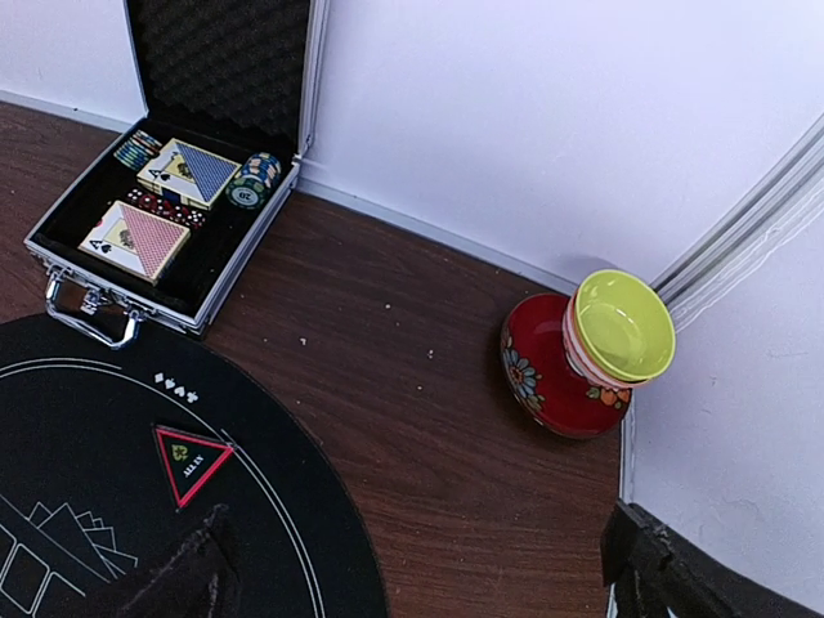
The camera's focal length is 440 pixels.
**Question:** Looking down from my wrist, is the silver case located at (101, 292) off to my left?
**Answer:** yes

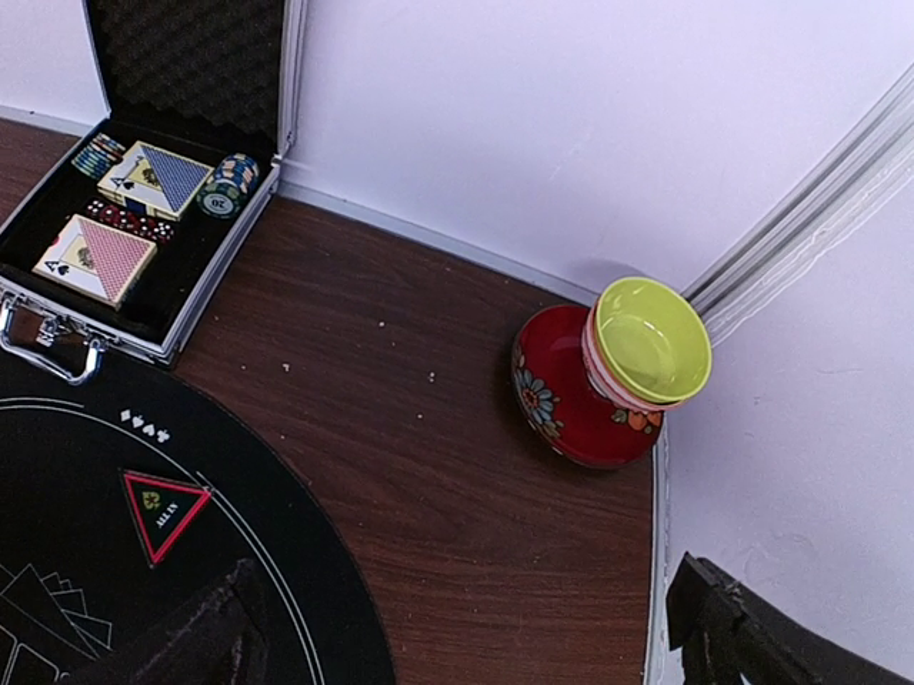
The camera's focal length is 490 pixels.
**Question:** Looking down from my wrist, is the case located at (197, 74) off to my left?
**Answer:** yes

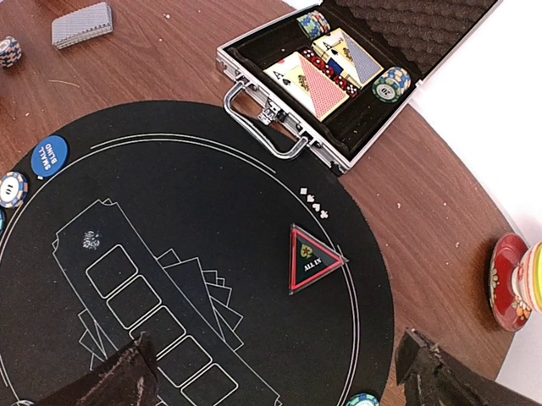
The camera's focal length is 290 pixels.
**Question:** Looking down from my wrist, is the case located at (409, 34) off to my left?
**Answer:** no

